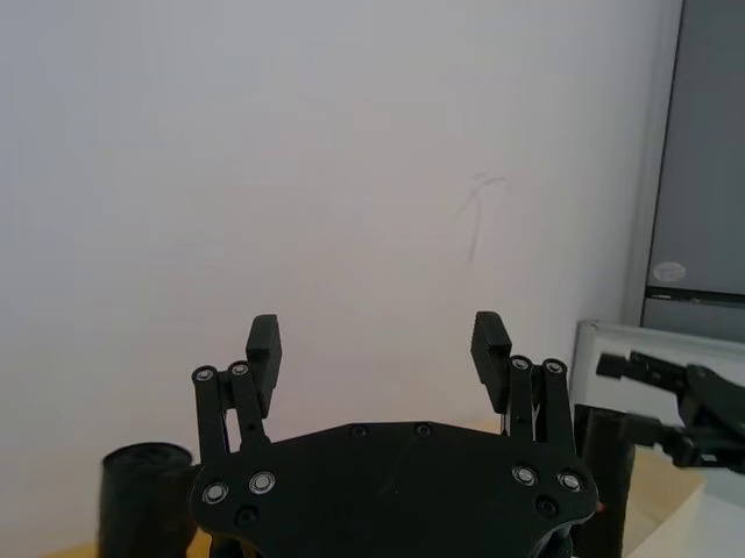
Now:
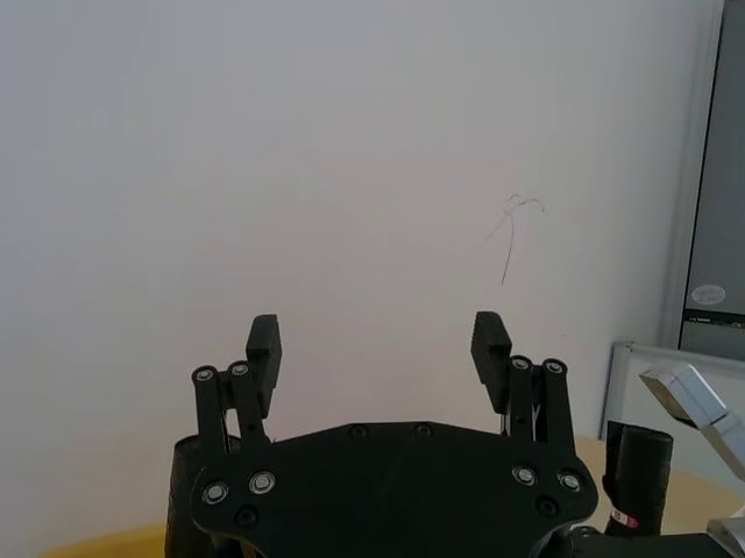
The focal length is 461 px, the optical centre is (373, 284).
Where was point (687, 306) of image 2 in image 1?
[649, 283]
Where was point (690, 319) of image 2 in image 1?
[652, 296]
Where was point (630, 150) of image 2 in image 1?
[596, 127]
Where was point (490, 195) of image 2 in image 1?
[456, 173]
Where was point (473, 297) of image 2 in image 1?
[439, 279]
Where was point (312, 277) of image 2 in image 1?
[267, 262]
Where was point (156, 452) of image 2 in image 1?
[96, 459]
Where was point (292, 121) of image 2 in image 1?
[239, 91]
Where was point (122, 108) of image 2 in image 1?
[34, 72]
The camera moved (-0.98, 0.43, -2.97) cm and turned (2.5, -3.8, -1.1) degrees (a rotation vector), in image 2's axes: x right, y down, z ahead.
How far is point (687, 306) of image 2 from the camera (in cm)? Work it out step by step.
Match in image 1: (649, 283)
Lens distortion: small
Corrected for the turn = (649, 283) rotated by (-2.5, 3.8, 1.1) degrees = (692, 309)
Disparity in x = 692 - 687 = 5 px, too small to triangulate
Depth by eye ≈ 109.7 cm
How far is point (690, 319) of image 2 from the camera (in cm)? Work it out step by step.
Match in image 1: (652, 296)
Lens distortion: small
Corrected for the turn = (652, 296) rotated by (-2.5, 3.8, 1.1) degrees = (696, 323)
Disparity in x = 696 - 690 = 6 px, too small to triangulate
Depth by eye ≈ 109.0 cm
